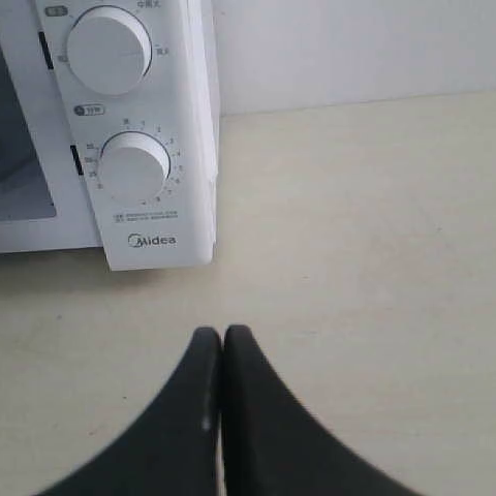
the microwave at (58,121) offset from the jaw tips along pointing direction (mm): 239
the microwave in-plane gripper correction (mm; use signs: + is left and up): [106, 20]
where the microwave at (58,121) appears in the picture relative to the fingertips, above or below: above
